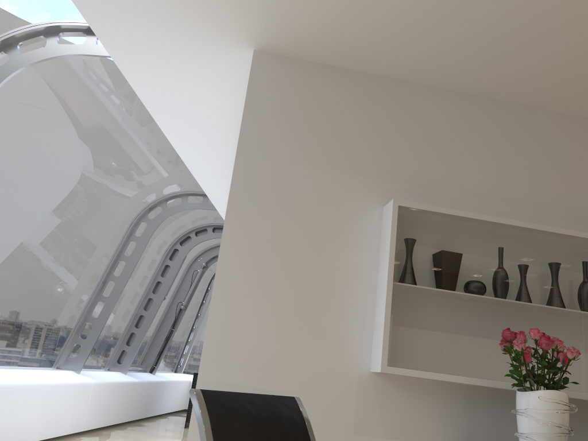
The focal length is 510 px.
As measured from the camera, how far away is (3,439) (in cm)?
471

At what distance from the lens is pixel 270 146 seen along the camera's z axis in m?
2.95

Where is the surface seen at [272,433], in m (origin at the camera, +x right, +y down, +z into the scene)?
(-0.09, 0.86, 2.06)

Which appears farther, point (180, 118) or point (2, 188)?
point (2, 188)

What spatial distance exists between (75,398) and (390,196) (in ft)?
15.9

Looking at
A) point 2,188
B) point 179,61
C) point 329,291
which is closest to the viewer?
point 329,291

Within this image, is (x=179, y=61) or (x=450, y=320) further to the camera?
(x=179, y=61)

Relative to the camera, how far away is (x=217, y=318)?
2.65 meters

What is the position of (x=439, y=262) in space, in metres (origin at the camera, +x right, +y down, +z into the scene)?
(0.78, 0.23, 2.74)

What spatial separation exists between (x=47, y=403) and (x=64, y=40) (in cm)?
374

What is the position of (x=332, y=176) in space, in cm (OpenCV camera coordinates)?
(22, -26, 296)

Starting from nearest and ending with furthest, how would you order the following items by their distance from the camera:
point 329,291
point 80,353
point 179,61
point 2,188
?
1. point 329,291
2. point 179,61
3. point 2,188
4. point 80,353

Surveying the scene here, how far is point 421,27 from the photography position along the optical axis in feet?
8.95

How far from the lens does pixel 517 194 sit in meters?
3.12

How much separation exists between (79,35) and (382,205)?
258 cm

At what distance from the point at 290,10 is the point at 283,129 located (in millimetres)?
651

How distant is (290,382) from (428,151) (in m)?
1.58

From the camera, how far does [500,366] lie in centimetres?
264

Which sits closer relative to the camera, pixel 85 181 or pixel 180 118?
pixel 180 118

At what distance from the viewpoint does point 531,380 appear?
229 centimetres

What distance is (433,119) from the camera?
3173 mm

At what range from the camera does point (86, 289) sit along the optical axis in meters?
6.44

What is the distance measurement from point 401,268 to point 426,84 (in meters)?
1.26
